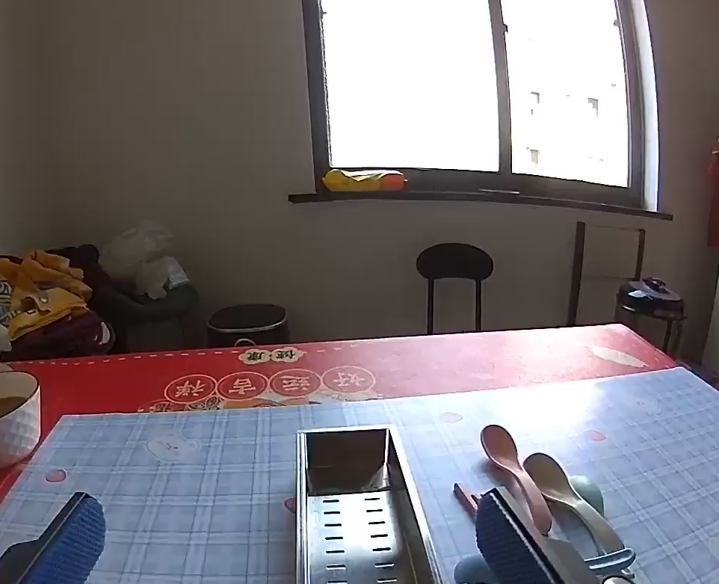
1. Say the depth of the metal tray @ 376,583.
(1) 0.29 meters (2) 0.41 meters
1
2. Range to the blue checked cloth @ 177,537?
(1) 0.32 meters (2) 0.10 meters (3) 0.59 meters (4) 0.18 meters
1
3. distance from the blue checked cloth @ 177,537 to the metal tray @ 376,583?
(1) 0.09 meters (2) 0.17 meters
2
4. Find the distance between point 361,330 and the camera.
(1) 1.51 meters (2) 0.79 meters
1
5. Distance of point 561,103 from the lens?
(1) 2.53 meters (2) 1.62 meters
2
6. what is distance of point 587,509 to the camera
(1) 0.66 meters (2) 0.33 meters
2
7. How far does the camera sit from point 607,114?
(1) 1.67 meters (2) 0.58 meters (3) 2.84 meters (4) 0.98 meters
1
